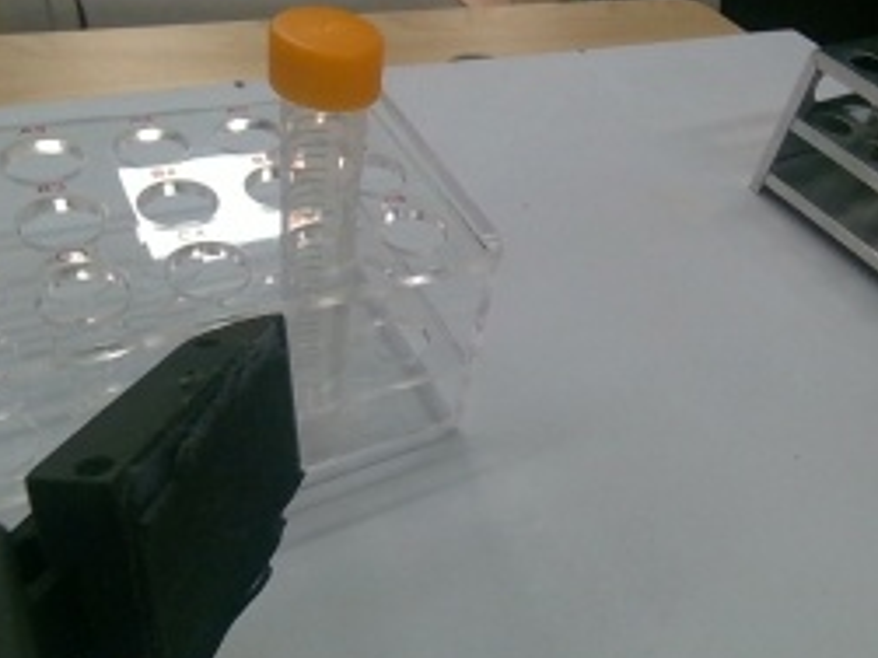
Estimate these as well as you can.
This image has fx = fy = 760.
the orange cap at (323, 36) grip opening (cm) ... 2.0
